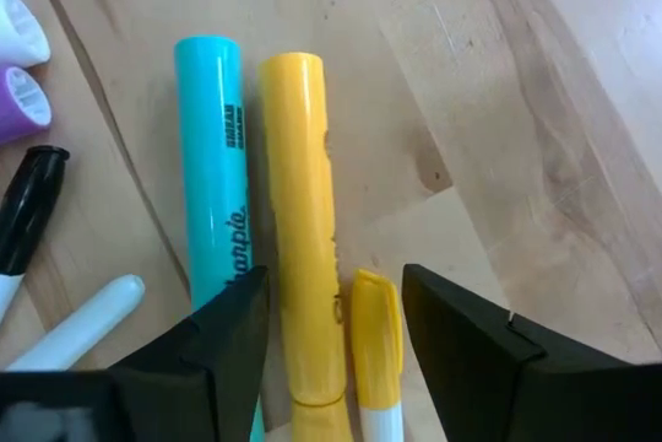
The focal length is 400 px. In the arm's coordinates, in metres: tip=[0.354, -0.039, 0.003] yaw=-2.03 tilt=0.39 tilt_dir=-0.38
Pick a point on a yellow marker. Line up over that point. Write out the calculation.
Yellow marker: at (291, 71)
Where the gripper would land: (344, 285)
Offset right in the image ≈ -0.015 m
Offset up in the image ≈ 0.056 m
Image right, in the arm's axes = (cos(yaw), sin(yaw)) = (cos(-2.03), sin(-2.03)) = (-0.443, -0.896)
Image up, in the arm's axes = (-sin(yaw), cos(yaw)) = (0.896, -0.443)
Move = offset right · image right + offset up · image up = -0.015 · (-0.443, -0.896) + 0.056 · (0.896, -0.443) = (0.057, -0.011) m
Goal = tip + move = (0.354, -0.039) + (0.057, -0.011) = (0.411, -0.050) m
Distance to move = √(0.057² + (-0.011)²) = 0.058 m
Lined up to begin with (within 0.02 m)? 0.058 ≥ 0.02, so no
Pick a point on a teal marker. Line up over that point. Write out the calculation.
Teal marker: at (206, 53)
Where the gripper would land: (344, 285)
Offset right in the image ≈ -0.037 m
Offset up in the image ≈ 0.061 m
Image right, in the arm's axes = (cos(yaw), sin(yaw)) = (cos(-2.03), sin(-2.03)) = (-0.443, -0.896)
Image up, in the arm's axes = (-sin(yaw), cos(yaw)) = (0.896, -0.443)
Move = offset right · image right + offset up · image up = -0.037 · (-0.443, -0.896) + 0.061 · (0.896, -0.443) = (0.071, 0.006) m
Goal = tip + move = (0.354, -0.039) + (0.071, 0.006) = (0.425, -0.033) m
Distance to move = √(0.071² + 0.006²) = 0.071 m
Lined up to begin with (within 0.02 m)? 0.071 ≥ 0.02, so no
